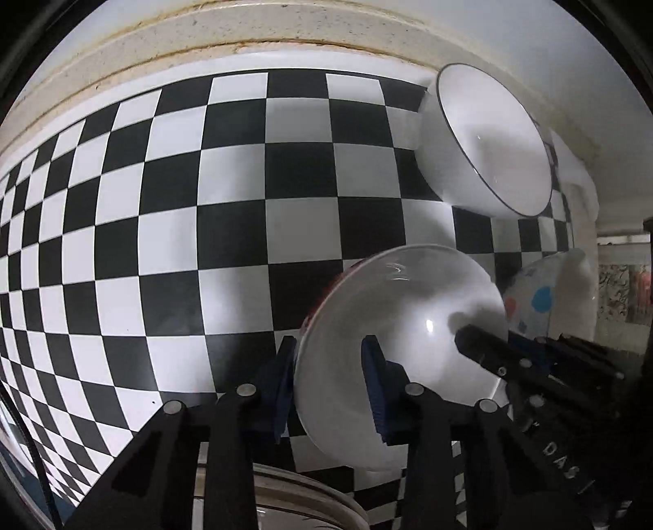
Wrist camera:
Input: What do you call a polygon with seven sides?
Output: A heptagon
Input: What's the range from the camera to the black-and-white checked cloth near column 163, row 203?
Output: About 0.134 m.
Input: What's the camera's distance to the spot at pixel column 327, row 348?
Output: About 0.138 m.
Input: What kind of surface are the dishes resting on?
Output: They are on a surface with a black-and-white checked pattern.
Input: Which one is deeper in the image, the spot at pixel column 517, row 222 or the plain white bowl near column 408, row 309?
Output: The spot at pixel column 517, row 222.
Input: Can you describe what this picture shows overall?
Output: A wide-angle view looks down at a checked surface with several pale bowls or dishes on it. Black gripper parts reach in from the bottom and right. Much of the left side of the surface is clear.
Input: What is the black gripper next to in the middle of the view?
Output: The gripper's fingers are next to a shiny, light-coloured bowl.
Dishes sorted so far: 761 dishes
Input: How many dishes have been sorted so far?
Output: So far, 761 dishes have been sorted.
